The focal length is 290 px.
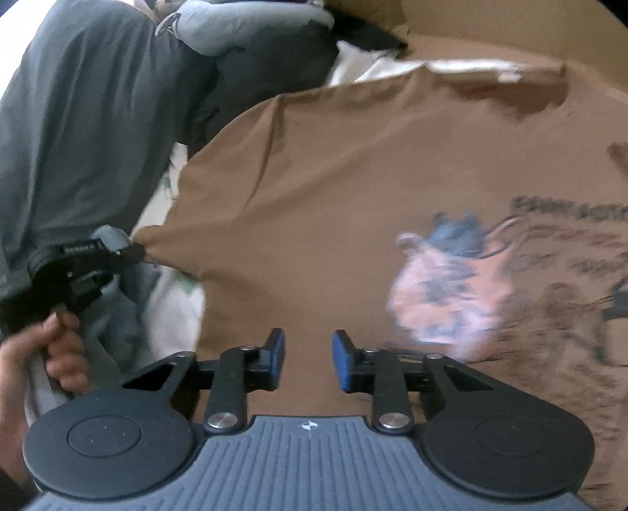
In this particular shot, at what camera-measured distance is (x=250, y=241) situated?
296 mm

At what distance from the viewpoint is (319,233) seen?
0.27 meters

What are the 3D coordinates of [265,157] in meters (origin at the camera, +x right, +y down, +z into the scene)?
(-0.054, -0.125, 0.331)

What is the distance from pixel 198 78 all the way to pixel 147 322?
0.39m

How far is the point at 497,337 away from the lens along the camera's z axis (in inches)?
6.15

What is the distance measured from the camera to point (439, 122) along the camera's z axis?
259 mm

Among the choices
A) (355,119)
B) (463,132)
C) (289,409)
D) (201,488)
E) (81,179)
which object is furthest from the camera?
(81,179)

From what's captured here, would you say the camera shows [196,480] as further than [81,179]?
No

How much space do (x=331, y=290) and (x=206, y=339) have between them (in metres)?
0.14

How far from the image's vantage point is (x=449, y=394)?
0.06 meters

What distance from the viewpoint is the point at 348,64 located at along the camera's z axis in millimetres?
326

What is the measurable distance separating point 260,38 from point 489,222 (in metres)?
0.39

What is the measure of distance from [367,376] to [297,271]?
18.1cm

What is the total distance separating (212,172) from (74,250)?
221 mm

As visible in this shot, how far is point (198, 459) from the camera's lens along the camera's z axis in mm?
43

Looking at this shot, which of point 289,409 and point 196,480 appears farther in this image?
point 289,409

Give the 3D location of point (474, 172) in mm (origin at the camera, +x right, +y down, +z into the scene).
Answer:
(145, -79, 218)

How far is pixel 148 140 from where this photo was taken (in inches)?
15.99

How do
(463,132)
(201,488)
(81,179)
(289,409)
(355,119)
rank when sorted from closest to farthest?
1. (201,488)
2. (289,409)
3. (463,132)
4. (355,119)
5. (81,179)

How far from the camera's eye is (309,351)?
8.60 inches

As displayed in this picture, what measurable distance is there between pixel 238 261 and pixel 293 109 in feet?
0.64

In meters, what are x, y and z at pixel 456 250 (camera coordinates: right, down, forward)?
(0.110, -0.009, 0.198)

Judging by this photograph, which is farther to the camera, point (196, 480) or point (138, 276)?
point (138, 276)
